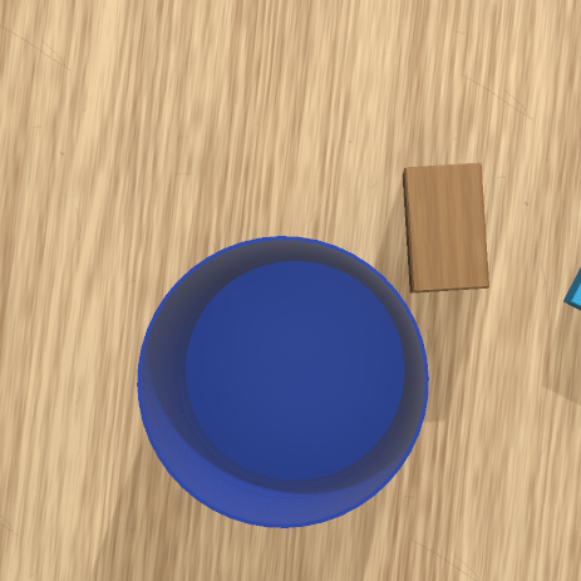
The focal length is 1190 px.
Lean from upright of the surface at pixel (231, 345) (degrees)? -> 90
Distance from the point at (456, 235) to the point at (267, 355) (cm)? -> 10
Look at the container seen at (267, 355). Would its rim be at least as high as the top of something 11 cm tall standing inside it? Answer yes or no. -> No.
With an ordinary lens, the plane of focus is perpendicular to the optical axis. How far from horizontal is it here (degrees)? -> 4
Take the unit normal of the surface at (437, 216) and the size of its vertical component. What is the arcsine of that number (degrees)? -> 90
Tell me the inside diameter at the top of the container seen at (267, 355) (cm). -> 11
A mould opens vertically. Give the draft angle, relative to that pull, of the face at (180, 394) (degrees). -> 9
